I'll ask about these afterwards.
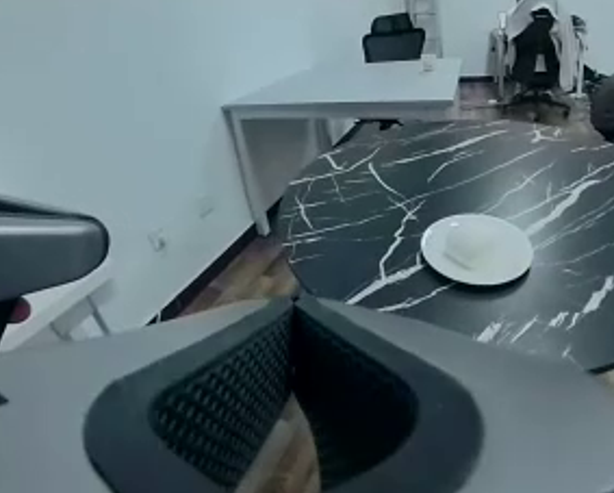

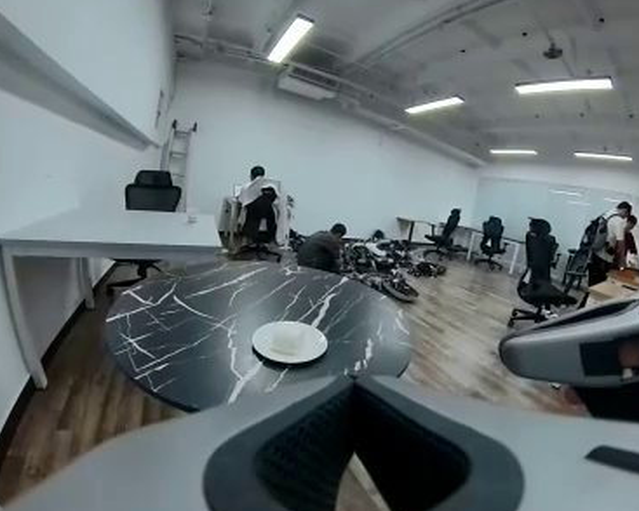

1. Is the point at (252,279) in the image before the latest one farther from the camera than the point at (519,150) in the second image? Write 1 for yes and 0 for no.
0
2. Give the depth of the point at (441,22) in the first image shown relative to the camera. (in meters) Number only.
3.58
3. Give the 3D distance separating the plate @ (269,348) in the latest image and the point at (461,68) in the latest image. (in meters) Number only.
5.32
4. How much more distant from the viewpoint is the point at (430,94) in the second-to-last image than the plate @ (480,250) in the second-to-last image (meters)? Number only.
0.61
